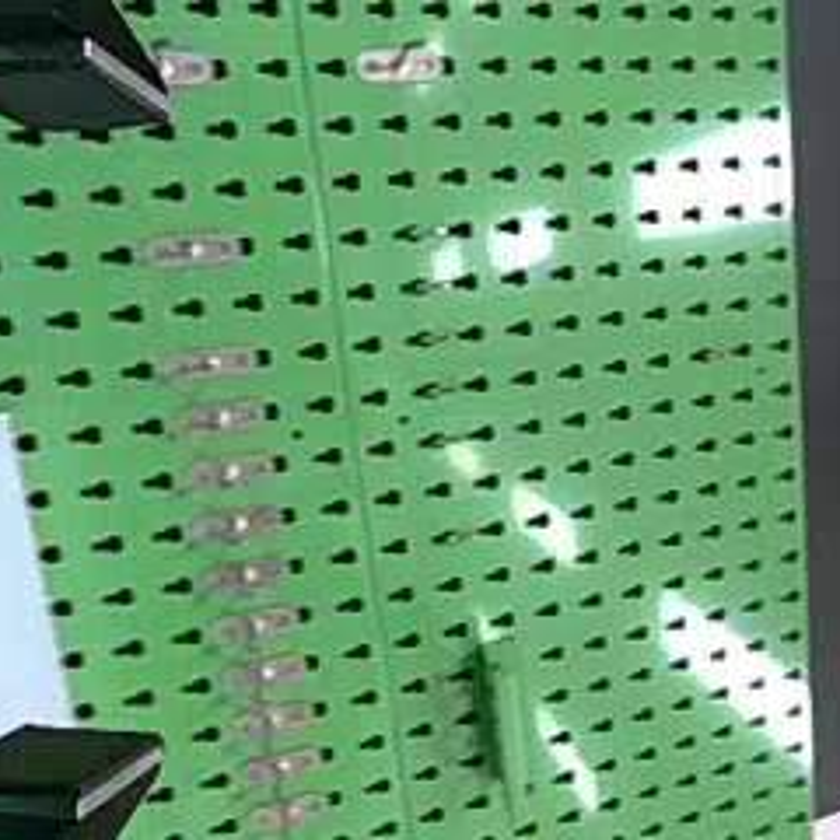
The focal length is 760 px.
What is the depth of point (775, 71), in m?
0.792
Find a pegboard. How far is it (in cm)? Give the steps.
Pixel: (502, 295)
Edge pixels: (14, 421), (794, 415)
Size in the image = √((794 - 14)² + (421 - 415)²) = 780 px
True size ≈ 76.2 cm
Distance = focal length · true size / size in the image = 760 · 76.2 / 780 = 74.2 cm
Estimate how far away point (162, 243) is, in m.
0.639
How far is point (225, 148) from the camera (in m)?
0.646
